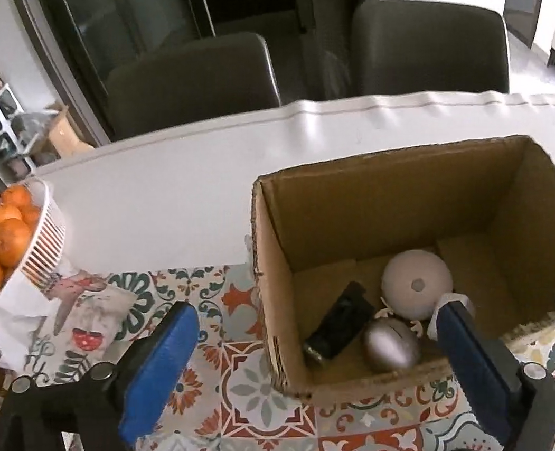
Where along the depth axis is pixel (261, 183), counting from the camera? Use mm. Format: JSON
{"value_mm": 230}
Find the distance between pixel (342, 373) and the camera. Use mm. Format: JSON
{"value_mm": 271}
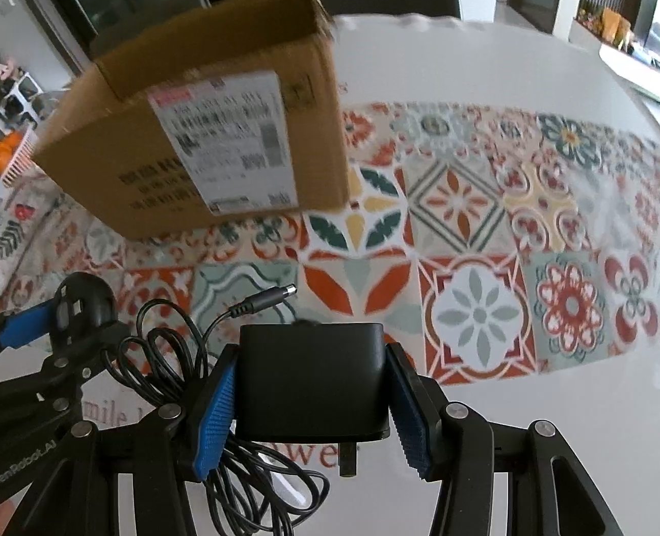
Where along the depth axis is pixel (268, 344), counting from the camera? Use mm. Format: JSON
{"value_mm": 98}
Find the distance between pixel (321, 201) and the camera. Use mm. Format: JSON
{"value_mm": 253}
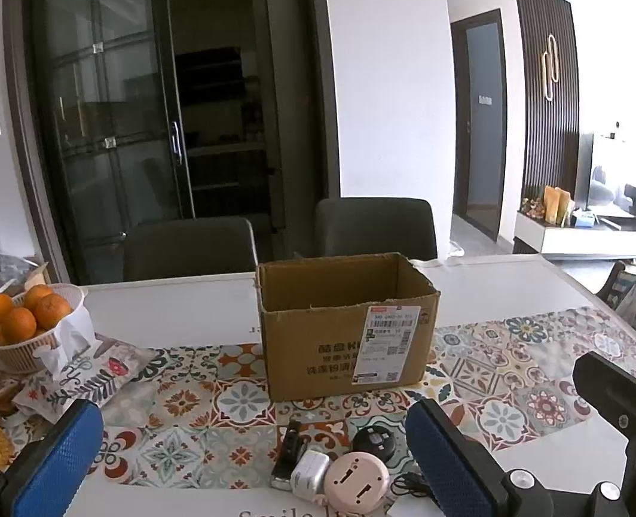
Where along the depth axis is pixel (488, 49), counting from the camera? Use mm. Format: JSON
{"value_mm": 2989}
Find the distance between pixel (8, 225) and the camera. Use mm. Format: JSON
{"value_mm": 1464}
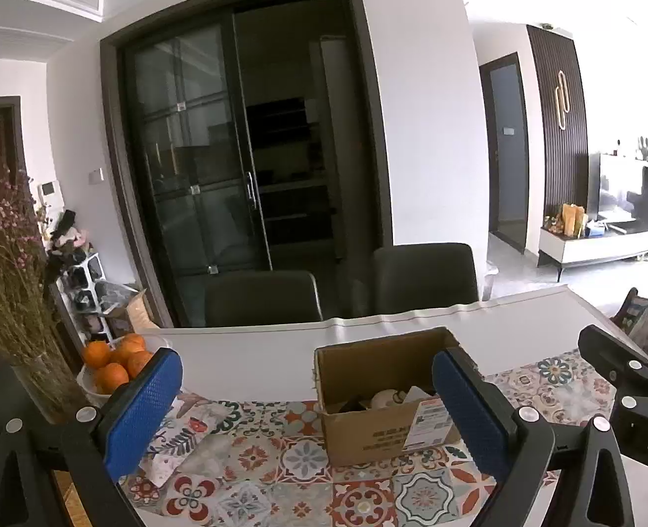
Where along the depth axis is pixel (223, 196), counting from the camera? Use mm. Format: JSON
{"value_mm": 1657}
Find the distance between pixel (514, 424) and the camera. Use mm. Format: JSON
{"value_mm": 66}
